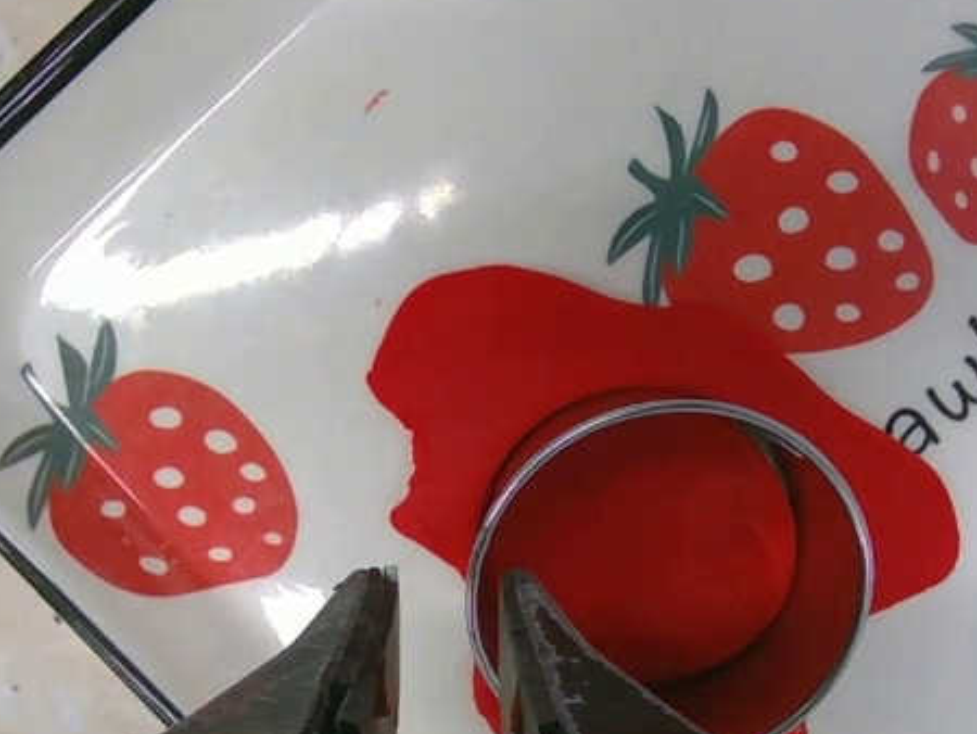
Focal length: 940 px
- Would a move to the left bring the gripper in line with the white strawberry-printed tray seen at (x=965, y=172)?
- no
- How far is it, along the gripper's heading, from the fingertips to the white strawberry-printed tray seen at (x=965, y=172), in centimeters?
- 8.3 centimeters ahead.
